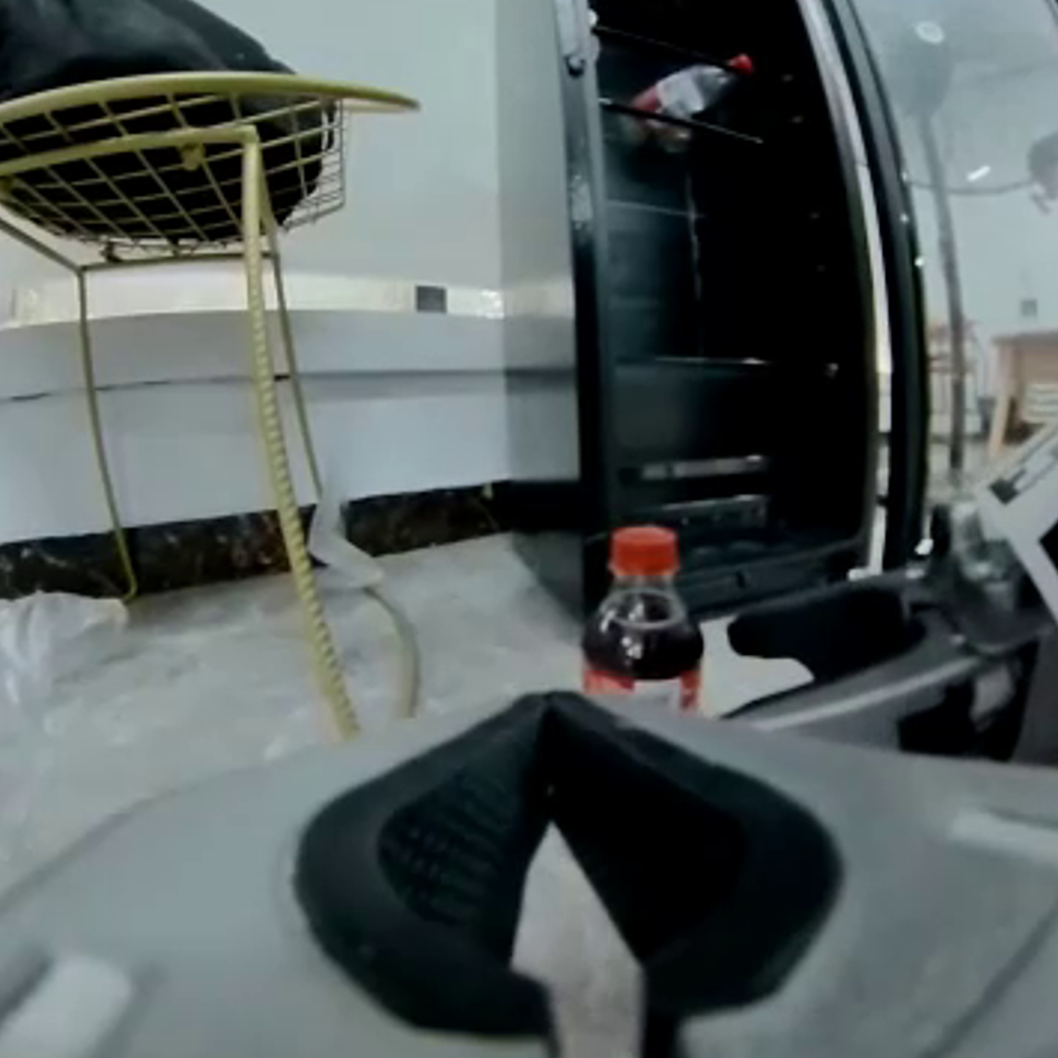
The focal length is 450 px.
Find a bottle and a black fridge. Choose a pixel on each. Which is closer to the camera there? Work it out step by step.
Bottle: pixel (645, 627), depth ≈ 19.0 cm
Black fridge: pixel (722, 222), depth ≈ 61.7 cm
Depths: 19.0 < 61.7
Closer: bottle
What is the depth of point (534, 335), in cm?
46.8
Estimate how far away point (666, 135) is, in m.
0.619
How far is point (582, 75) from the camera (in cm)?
32.6
